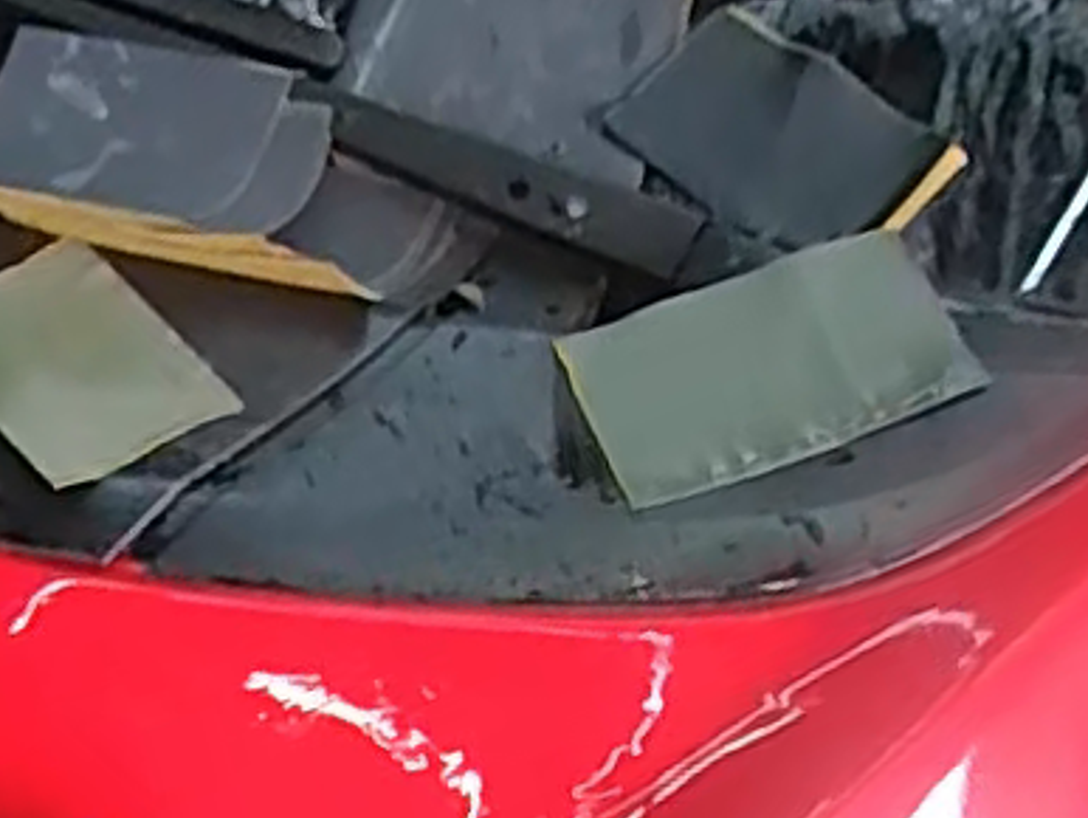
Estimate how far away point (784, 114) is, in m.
0.576
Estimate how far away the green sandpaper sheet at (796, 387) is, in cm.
49.8
